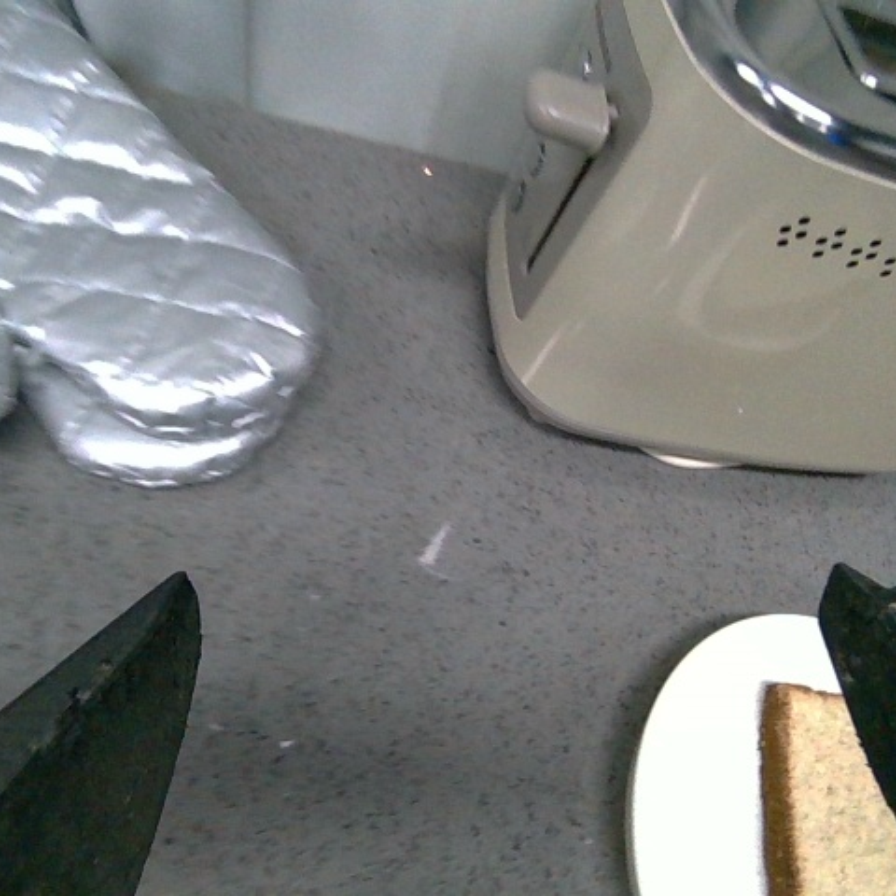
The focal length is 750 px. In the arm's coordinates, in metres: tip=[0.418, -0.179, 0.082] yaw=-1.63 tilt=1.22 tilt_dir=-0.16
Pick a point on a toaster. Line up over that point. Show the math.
Toaster: pixel (758, 247)
Where the gripper would land: (290, 857)
Gap right in the picture ≈ 0.108 m
Gap up in the picture ≈ 0.160 m
Picture right, in the arm's axes = (cos(yaw), sin(yaw)) = (cos(-1.63), sin(-1.63)) = (-0.059, -0.998)
Picture up, in the arm's axes = (-sin(yaw), cos(yaw)) = (0.998, -0.059)
Move = gap right * picture right + gap up * picture up = 0.108 * (-0.059, -0.998) + 0.160 * (0.998, -0.059) = (0.153, -0.117) m
Target = tip + move = (0.418, -0.179) + (0.153, -0.117) = (0.571, -0.296) m
Length of the move = sqrt(0.153^2 + (-0.117)^2) = 0.193 m
Lined up before the move (within 0.02 m)? 0.193 >= 0.02, so no
